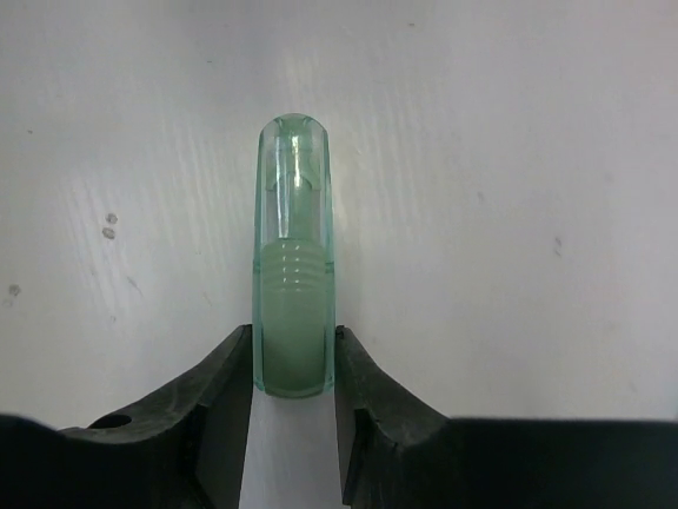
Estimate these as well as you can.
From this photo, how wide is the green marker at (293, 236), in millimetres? 25
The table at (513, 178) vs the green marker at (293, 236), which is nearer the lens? green marker
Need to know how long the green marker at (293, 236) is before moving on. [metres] 0.089
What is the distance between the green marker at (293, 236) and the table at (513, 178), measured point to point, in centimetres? 8.4
